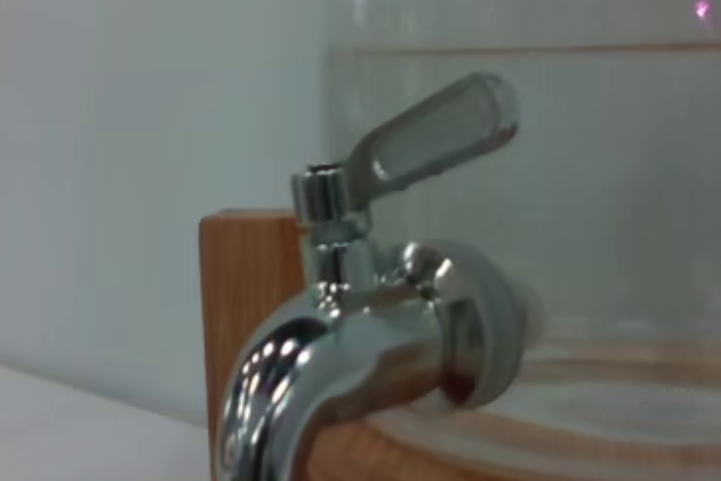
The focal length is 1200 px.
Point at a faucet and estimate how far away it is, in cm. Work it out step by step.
Position in the image: (420, 319)
Edges: (305, 268), (523, 336)
Span in the image = sqrt((523 - 305)^2 + (336 - 268)^2) = 228 px
Actual span: about 4.2 cm
Depth = focal length * actual span / span in the image = 1200 * 4.2 / 228 = 22.1 cm
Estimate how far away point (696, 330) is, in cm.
21.7
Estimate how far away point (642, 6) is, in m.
0.206
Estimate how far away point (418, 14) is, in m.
0.223
